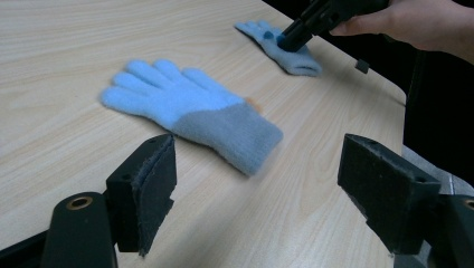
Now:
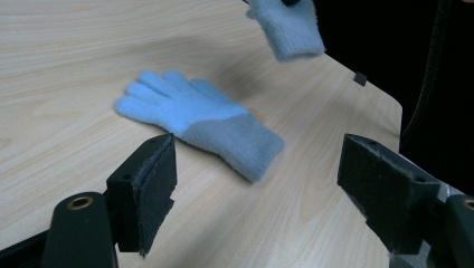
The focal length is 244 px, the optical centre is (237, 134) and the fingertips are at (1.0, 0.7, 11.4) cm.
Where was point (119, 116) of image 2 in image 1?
[104, 108]
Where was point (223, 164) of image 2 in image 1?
[216, 157]
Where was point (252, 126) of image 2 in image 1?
[247, 117]
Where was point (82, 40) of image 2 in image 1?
[66, 28]
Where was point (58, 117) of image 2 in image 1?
[38, 110]
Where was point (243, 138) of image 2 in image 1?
[238, 130]
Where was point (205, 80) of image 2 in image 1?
[198, 69]
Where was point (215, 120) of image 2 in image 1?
[208, 110]
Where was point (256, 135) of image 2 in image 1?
[252, 126]
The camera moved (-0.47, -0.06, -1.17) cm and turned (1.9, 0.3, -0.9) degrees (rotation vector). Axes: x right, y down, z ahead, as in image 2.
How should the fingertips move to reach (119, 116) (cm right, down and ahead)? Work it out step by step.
Match in image 1: (104, 108)
Lens distortion: small
Without the rotation = (104, 108) rotated by (-1.9, -0.3, 0.9) degrees = (103, 114)
Parallax in x = 103 - 119 = -16 px
Pixels from centre = 103 - 237 = -134 px
Depth = (focal length × move right - pixels from centre × move ahead) / parallax = (244 × (-0.47) - (-134) × (-1.17)) / (-16) = (-114.68 - 156.78) / (-16) = -271.46 / (-16) = 17.0 cm
Right of the camera = (x - centre x) × depth / focal length = (119 - 237) × 17.0 / 244 = -8.2 cm
Down from the camera = (y - centre y) × depth / focal length = (116 - 134) × 17.0 / 244 = -1.3 cm
From the fingertips = (right, down, depth) - fingertips = (-8.2, -1.3, 17.0) - (1.0, 0.7, 11.4) = (-9.2, -2.0, 5.6) cm
Between the fingers? no
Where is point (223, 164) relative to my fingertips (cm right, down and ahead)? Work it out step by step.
Match in image 1: (216, 157)
Lens distortion: small
Without the rotation = (216, 157) rotated by (-1.9, -0.3, 0.9) degrees = (214, 165)
Parallax in x = 214 - 223 = -9 px, too small to triangulate
Depth ≈ 18.4 cm
Right of the camera = (x - centre x) × depth / focal length = (223 - 237) × 18.4 / 244 = -1.1 cm
Down from the camera = (y - centre y) × depth / focal length = (164 - 134) × 18.4 / 244 = 2.3 cm
From the fingertips = (right, down, depth) - fingertips = (-1.1, 2.3, 18.4) - (1.0, 0.7, 11.4) = (-2.1, 1.6, 7.0) cm
Between the fingers? no
